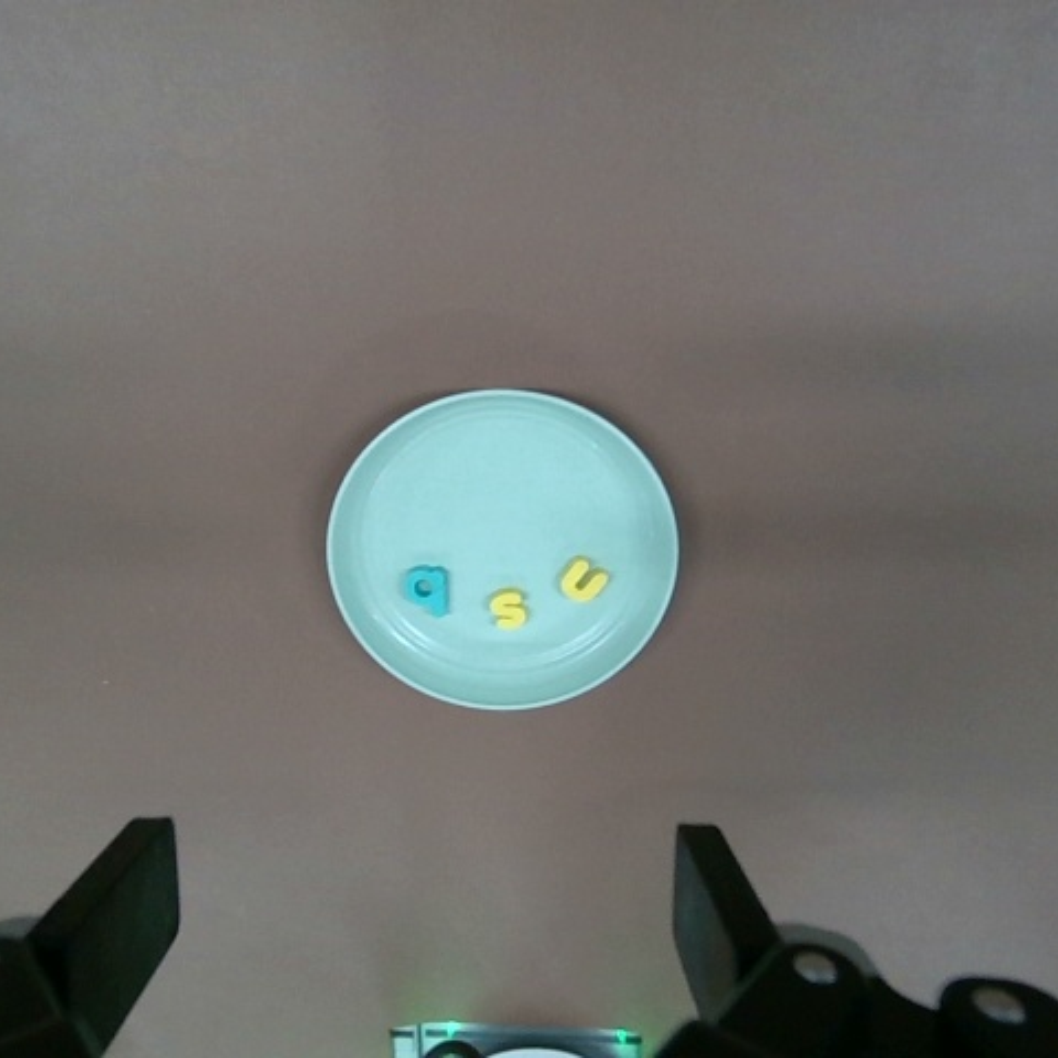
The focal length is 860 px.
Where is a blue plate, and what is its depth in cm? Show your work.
Location: (492, 490)
Edge pixels: (327, 549), (677, 549)
Apparent size = 677 - 327 = 350 px
Actual size: about 20.1 cm
Depth = focal length * actual size / apparent size = 860 * 20.1 / 350 = 49.4 cm
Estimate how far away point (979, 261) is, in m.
0.437
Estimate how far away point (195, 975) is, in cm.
65.7
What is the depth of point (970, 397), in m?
0.463
